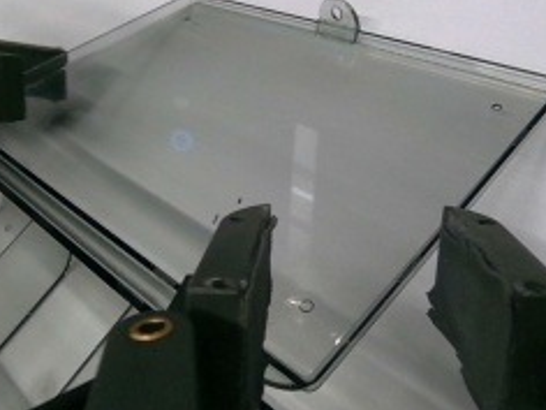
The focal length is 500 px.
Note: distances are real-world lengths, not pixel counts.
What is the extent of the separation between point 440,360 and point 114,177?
0.144 metres

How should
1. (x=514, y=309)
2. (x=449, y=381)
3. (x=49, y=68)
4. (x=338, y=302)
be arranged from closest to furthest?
(x=514, y=309) < (x=449, y=381) < (x=338, y=302) < (x=49, y=68)

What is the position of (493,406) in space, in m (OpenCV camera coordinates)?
(0.033, 0.030, 0.074)

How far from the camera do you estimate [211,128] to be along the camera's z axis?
20.2 centimetres

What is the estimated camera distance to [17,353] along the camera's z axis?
177 millimetres

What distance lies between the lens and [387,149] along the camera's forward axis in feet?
0.538

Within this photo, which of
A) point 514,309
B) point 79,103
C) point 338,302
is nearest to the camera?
point 514,309

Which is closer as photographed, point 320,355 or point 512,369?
point 512,369

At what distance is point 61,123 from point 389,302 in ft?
0.602

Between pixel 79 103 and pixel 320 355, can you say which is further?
pixel 79 103

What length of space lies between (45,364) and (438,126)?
0.151 m

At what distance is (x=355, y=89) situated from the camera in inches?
7.23

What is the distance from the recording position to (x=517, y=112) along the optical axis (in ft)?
0.499

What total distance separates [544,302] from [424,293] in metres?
0.069

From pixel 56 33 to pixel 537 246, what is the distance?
27.8 centimetres

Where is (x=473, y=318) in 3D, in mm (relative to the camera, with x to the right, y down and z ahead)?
(34, 19, 83)

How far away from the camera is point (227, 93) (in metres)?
0.209

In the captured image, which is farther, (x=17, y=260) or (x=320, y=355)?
(x=17, y=260)

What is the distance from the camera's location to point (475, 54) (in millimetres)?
171

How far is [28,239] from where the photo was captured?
0.674 feet

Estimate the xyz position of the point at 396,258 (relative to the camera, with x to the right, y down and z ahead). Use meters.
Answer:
(0.036, 0.015, 0.143)

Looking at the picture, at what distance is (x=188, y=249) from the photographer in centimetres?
17.3

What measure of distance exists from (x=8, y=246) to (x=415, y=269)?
163mm
